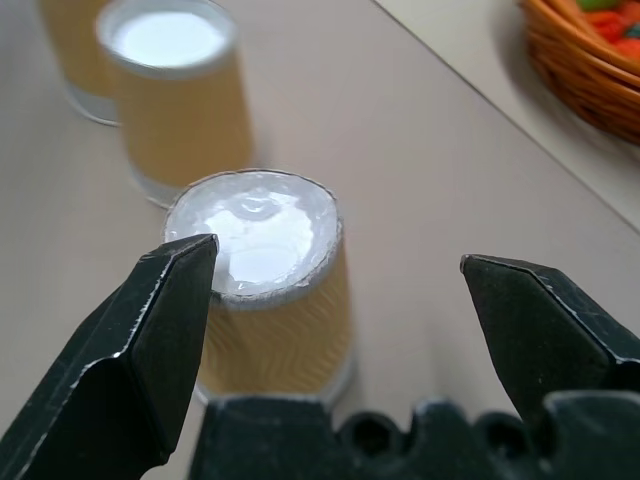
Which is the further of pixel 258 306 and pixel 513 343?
pixel 258 306

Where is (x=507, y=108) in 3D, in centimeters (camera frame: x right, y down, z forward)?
(14.5, -9.9, 29.6)

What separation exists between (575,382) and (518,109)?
28.5cm

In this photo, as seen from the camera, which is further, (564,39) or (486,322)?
(564,39)

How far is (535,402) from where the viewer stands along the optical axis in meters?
0.074

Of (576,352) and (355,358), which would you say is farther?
(355,358)

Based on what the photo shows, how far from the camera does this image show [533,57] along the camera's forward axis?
0.310 metres

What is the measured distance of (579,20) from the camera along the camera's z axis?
235 millimetres

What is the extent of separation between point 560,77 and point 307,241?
263mm

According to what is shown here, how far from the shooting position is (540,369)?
7.2 cm

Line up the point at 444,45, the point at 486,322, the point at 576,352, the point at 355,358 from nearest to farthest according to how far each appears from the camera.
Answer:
1. the point at 576,352
2. the point at 486,322
3. the point at 355,358
4. the point at 444,45

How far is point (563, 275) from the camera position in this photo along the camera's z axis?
0.243 ft

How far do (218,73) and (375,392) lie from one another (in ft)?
0.502

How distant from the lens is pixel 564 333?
0.066 metres

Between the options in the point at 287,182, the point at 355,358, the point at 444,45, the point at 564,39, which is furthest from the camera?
the point at 444,45

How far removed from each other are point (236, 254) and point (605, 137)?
0.310 meters

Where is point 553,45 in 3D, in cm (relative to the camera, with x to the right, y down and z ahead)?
(15.7, -12.8, 25.6)

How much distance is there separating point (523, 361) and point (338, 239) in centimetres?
6.1

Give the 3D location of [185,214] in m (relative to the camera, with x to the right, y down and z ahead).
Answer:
(-0.040, -0.008, 0.122)

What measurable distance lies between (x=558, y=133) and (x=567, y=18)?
7.9 cm

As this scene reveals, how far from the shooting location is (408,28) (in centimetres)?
34.1

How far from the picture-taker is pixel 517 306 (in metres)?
0.079

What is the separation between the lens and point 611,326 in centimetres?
6.3
